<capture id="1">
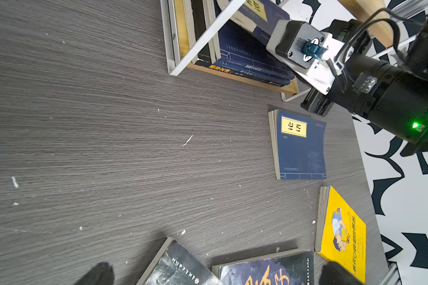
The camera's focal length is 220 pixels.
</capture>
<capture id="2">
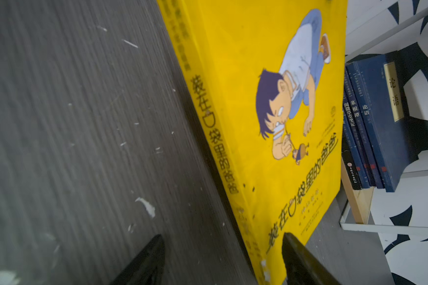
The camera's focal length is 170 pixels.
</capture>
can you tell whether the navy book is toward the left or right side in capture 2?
right
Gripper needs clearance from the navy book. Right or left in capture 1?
left
